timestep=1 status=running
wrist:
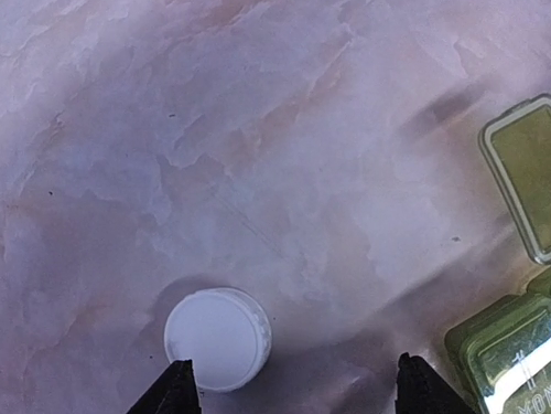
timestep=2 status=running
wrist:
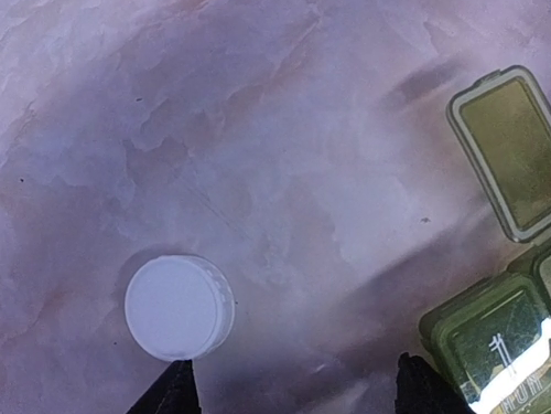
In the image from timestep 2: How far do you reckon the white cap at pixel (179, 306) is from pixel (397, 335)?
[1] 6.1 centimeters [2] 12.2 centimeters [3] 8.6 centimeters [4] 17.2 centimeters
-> 1
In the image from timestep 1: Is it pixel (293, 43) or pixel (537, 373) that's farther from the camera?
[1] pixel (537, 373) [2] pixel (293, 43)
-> 2
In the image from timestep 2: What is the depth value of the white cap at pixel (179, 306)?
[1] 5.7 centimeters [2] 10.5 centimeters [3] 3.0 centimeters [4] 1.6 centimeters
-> 2
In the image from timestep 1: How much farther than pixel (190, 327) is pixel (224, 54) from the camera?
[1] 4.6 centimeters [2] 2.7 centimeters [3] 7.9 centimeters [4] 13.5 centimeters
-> 2
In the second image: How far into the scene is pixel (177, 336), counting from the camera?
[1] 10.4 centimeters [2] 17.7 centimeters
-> 1
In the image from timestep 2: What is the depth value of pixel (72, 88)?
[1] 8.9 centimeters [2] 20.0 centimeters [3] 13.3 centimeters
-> 3
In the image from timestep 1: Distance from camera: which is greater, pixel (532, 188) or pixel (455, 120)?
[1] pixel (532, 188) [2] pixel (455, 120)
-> 2
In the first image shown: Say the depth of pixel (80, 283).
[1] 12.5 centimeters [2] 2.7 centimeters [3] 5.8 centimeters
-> 1
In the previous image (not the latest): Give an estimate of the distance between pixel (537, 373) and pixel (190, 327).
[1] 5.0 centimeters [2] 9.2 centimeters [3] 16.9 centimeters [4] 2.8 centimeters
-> 2
